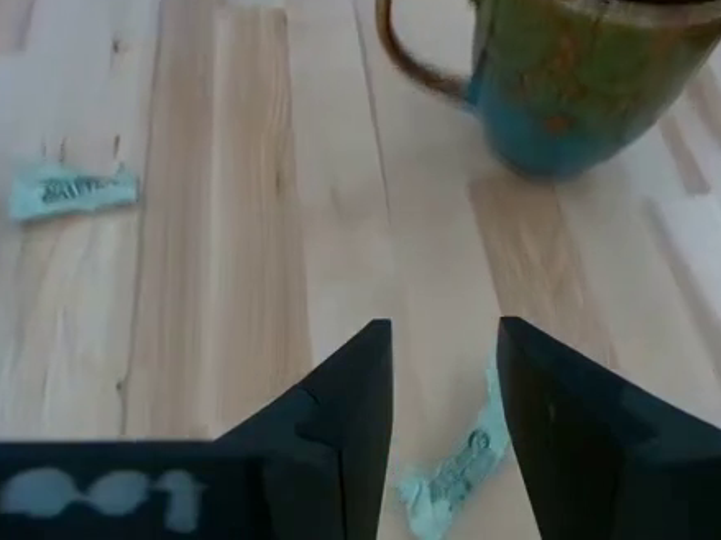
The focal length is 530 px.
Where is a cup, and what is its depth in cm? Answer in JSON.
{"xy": [601, 20], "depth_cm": 18.1}
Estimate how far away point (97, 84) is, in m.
0.295
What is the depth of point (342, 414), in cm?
6.6
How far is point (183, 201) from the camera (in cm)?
26.0
